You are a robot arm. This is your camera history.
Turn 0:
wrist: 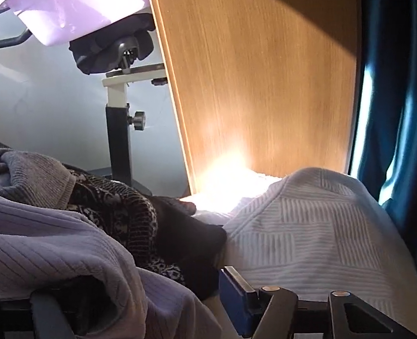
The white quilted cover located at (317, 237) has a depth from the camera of 0.339 m.
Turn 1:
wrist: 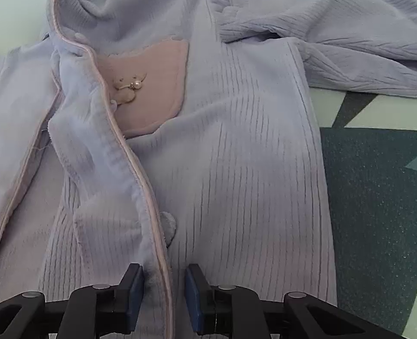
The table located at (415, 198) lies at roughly 0.162 m from the camera.
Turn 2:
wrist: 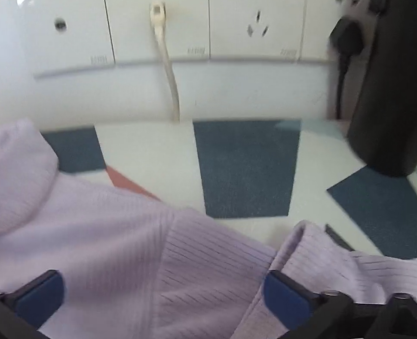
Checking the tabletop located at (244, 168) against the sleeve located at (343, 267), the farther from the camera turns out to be the tabletop.
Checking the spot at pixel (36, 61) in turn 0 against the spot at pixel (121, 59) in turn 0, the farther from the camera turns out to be the spot at pixel (36, 61) in turn 0.
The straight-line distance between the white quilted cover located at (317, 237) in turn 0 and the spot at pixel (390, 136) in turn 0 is 0.323 m.
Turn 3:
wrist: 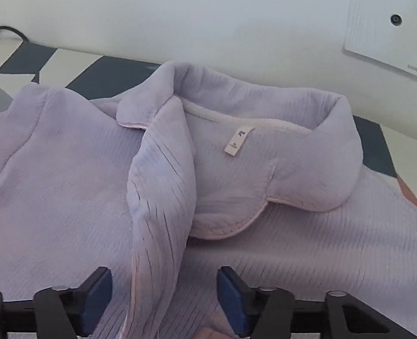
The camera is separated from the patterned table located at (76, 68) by 0.394 m.
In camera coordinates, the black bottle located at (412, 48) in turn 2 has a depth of 0.198 m.
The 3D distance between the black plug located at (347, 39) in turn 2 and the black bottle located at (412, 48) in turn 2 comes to 0.077 m.
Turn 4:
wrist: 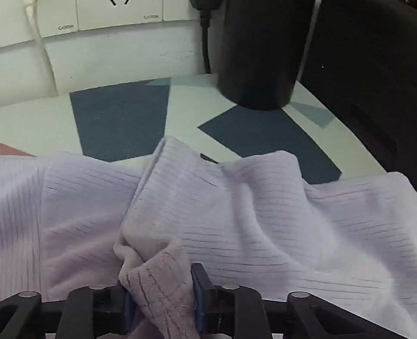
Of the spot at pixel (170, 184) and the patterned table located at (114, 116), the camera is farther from the patterned table located at (114, 116).
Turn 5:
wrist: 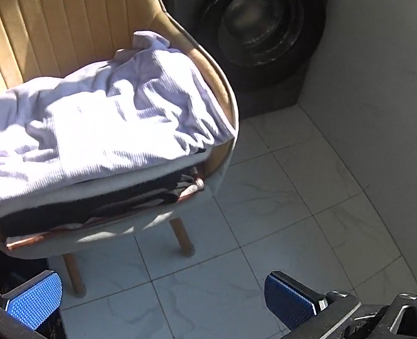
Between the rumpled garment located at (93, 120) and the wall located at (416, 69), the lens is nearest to the rumpled garment.
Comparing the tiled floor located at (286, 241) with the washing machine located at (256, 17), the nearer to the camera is the washing machine.
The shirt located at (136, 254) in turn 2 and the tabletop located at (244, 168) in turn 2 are 0.129 m apart.
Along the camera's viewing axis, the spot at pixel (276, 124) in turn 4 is 0.306 m out.
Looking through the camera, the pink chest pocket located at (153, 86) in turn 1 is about 0.273 m away.
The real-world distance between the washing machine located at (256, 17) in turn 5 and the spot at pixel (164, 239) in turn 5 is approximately 0.762 m.
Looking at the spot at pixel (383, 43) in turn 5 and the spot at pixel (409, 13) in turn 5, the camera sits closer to the spot at pixel (409, 13) in turn 5.
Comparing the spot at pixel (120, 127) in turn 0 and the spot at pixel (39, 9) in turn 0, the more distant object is the spot at pixel (120, 127) in turn 0.
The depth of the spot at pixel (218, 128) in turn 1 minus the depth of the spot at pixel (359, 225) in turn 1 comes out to 0.050 m.
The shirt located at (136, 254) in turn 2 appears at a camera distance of 0.175 m.
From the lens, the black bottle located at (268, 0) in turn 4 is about 0.250 m away.
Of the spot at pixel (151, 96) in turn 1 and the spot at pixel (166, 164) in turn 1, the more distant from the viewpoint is the spot at pixel (151, 96) in turn 1.
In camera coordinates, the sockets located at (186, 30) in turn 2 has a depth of 0.265 m.
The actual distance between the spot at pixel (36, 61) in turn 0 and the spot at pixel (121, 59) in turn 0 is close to 0.558 m.
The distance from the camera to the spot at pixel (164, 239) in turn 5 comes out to 1.027 m.
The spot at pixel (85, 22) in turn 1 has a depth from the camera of 0.319 m.
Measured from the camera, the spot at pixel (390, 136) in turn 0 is 0.531 m away.
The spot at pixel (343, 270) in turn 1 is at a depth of 0.151 m.
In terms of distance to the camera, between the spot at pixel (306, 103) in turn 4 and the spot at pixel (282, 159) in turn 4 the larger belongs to the spot at pixel (306, 103) in turn 4.
